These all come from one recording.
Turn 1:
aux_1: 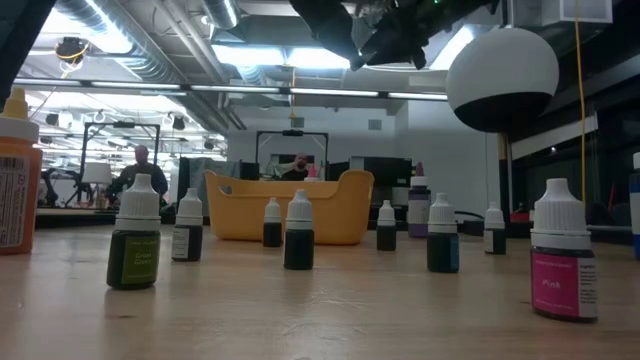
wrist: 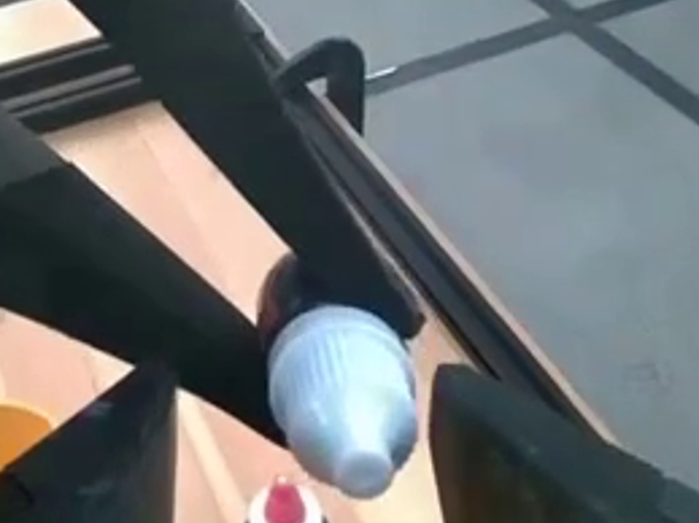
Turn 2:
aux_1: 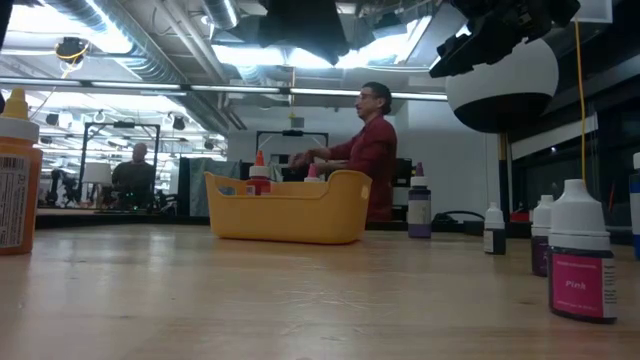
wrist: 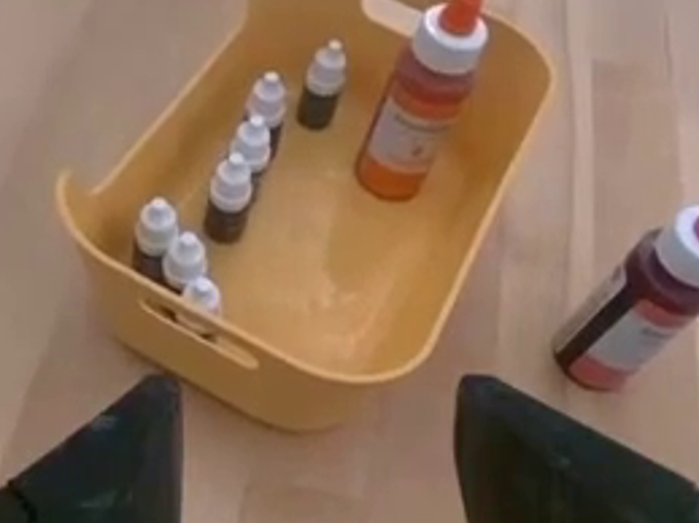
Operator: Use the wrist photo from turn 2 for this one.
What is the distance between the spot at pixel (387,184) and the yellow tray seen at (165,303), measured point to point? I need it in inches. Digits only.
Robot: 6.1
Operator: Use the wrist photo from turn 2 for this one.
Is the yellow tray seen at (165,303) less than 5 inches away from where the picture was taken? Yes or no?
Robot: No
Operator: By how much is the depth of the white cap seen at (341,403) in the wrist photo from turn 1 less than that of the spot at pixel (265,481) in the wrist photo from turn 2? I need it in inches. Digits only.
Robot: 9.4
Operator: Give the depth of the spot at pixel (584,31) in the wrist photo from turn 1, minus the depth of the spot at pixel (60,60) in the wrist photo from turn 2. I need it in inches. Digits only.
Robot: 72.3
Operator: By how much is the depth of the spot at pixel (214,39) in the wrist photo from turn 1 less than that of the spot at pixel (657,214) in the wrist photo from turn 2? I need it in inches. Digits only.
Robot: 14.6
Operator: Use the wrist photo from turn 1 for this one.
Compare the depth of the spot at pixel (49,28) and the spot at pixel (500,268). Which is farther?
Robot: spot at pixel (500,268)
